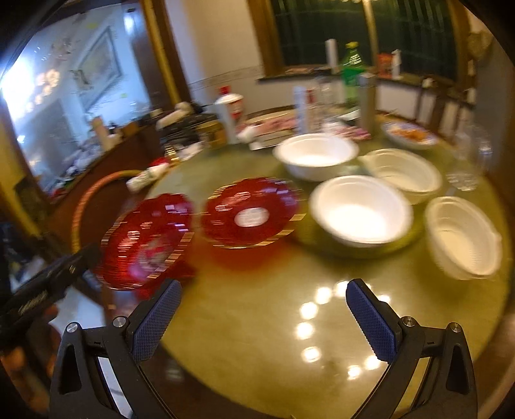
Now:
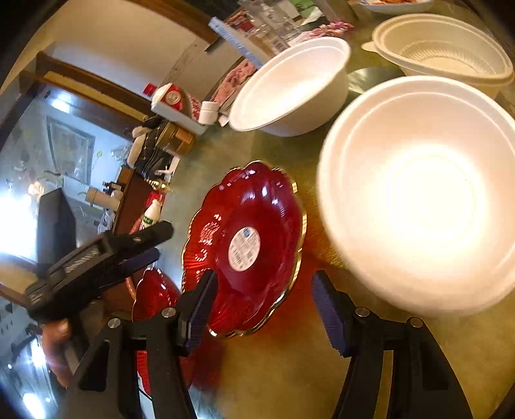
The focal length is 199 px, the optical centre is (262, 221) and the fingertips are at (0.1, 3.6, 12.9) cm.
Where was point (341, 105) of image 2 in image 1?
[331, 177]
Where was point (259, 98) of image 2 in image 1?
[294, 149]
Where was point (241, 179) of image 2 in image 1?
[273, 183]
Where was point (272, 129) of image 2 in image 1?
[292, 168]
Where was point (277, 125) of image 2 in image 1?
[297, 168]
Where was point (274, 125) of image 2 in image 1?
[295, 167]
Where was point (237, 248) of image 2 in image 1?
[244, 216]
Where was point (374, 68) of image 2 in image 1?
[358, 168]
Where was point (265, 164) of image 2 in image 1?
[291, 183]
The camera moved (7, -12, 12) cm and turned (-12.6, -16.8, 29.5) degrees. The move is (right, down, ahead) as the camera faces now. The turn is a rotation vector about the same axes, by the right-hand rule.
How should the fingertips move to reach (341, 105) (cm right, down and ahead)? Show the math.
Same point in image 1: (331, 177)
Lens distortion: too large to triangulate
Depth ≈ 15.3 cm
Right of the camera ≈ 7.5 cm
Down from the camera ≈ -10.9 cm
Offset = (right, down, depth) - fingertips = (7.5, -10.9, 15.3) - (0.1, 3.6, 12.9) = (7.4, -14.5, 2.4) cm
Between the fingers? no
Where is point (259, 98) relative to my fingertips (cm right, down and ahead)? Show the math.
Same point in image 1: (294, 149)
Lens distortion: large, but it has little effect on this depth
With the camera's turn undone = (294, 149) rotated by (12.6, 16.8, -29.5) degrees = (302, 64)
Shift in x = 302 - 259 = 43 px
Pixels from centre = 302 - 262 = 40 px
Depth = (focal length * move right - pixels from centre * move ahead) / shift = (199 * 7 - 40 * 12) / 43 = (1393 - 480) / 43 = 913 / 43 = 21.2 cm
Right of the camera ≈ -0.4 cm
Down from the camera ≈ -15.3 cm
Offset = (right, down, depth) - fingertips = (-0.4, -15.3, 21.2) - (0.1, 3.6, 12.9) = (-0.5, -18.9, 8.3) cm
Between the fingers? no
